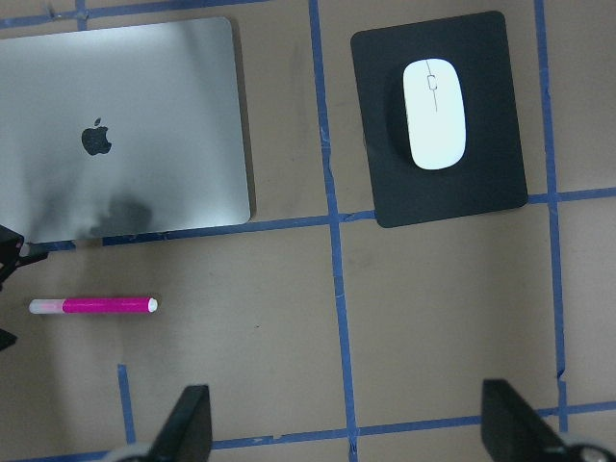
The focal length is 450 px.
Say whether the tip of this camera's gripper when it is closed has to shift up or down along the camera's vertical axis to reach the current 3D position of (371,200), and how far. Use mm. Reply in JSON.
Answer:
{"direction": "up", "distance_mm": 90}

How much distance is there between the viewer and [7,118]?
0.468 m

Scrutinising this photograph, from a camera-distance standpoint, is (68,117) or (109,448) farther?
(109,448)

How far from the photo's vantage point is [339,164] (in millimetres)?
480

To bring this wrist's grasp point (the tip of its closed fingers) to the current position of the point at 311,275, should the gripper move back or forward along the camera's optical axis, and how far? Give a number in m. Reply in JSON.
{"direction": "forward", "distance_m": 0.328}

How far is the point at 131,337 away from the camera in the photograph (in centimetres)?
49.2

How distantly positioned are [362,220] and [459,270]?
12.0 centimetres

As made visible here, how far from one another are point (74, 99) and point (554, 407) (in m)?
0.622

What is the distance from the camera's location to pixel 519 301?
49.3 centimetres

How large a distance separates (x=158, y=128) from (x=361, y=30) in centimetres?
23.7

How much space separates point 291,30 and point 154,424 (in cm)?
45.5

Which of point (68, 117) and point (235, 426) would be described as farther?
point (235, 426)

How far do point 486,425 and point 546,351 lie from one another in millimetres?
418

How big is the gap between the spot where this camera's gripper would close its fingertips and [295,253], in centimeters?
32.9

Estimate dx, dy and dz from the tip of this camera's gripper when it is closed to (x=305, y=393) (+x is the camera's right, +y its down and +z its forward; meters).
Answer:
(-0.017, 0.123, 0.338)

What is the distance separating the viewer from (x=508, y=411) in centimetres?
12.5

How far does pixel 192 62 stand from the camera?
0.467 m

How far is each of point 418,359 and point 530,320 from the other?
131mm

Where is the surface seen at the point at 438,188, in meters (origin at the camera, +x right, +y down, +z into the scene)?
(0.138, -0.046, 0.481)

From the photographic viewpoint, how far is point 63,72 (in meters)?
0.466

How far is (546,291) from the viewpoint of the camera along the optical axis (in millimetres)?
492

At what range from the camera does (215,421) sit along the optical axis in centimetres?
49.9

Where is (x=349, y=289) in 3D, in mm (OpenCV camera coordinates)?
(44, 64, 490)

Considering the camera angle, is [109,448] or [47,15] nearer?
[47,15]

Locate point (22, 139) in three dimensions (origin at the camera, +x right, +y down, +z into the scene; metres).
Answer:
(-0.303, -0.097, 0.469)
